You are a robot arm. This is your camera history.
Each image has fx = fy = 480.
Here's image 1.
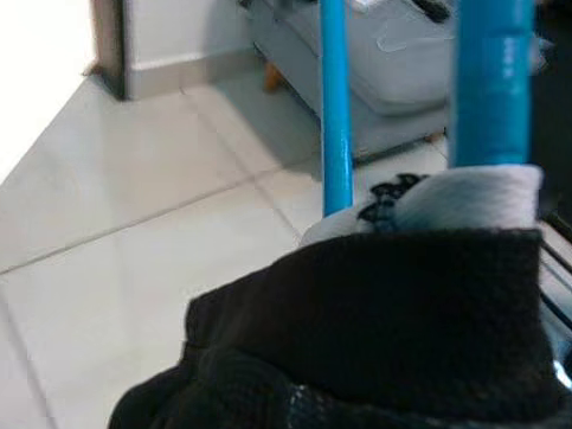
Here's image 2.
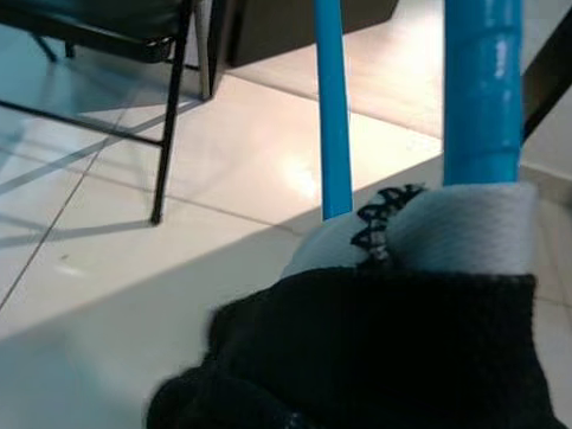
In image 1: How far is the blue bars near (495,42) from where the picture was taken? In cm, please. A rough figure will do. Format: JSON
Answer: {"estimate_cm": 7}
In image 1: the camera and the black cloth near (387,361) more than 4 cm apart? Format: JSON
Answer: {"estimate": true}
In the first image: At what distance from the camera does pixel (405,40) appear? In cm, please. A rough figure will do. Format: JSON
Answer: {"estimate_cm": 102}
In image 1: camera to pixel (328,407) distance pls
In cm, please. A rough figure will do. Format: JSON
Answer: {"estimate_cm": 7}
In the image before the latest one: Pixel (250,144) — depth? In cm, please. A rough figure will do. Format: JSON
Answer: {"estimate_cm": 128}
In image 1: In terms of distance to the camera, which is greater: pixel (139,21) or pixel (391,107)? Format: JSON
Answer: {"estimate": "pixel (139,21)"}
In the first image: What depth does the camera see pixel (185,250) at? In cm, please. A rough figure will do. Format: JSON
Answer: {"estimate_cm": 104}
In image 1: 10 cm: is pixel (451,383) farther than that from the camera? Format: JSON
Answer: {"estimate": false}
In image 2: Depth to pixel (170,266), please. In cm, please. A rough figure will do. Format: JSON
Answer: {"estimate_cm": 95}
